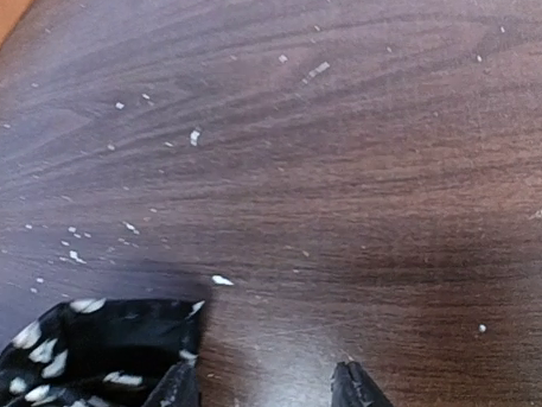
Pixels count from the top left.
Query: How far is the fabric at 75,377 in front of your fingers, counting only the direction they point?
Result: 3.3 cm.
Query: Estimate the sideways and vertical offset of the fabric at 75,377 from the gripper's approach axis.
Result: 7.9 cm to the left / 5.2 cm down.
